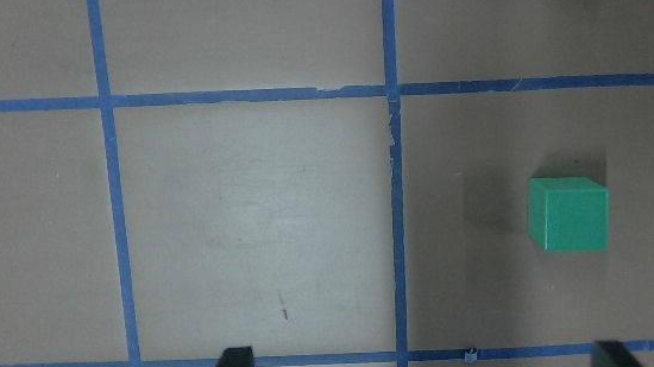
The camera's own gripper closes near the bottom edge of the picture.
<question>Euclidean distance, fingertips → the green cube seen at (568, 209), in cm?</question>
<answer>29.7</answer>
